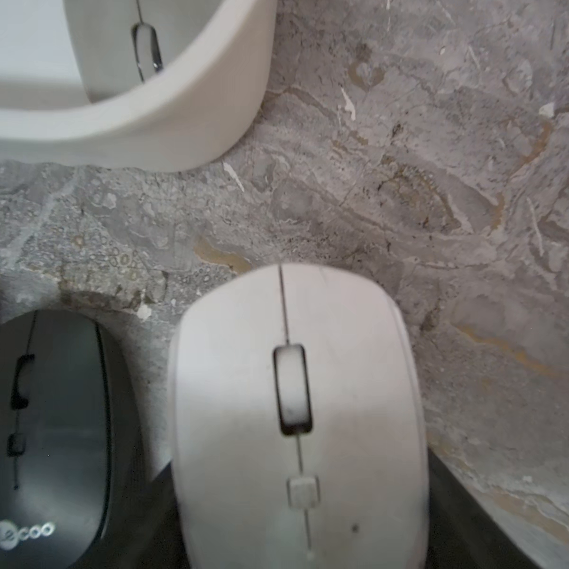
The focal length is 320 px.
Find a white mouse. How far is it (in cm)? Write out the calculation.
Pixel: (267, 408)
Opposite edges: (169, 416), (422, 416)
Apparent size = 422 - 169 = 253 px
Real size ≈ 5.8 cm
Distance from the camera = focal length · real size / apparent size = 320 · 5.8 / 253 = 7.3 cm
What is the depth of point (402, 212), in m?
0.132
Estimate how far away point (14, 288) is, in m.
0.136
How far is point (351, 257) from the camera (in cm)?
13.3
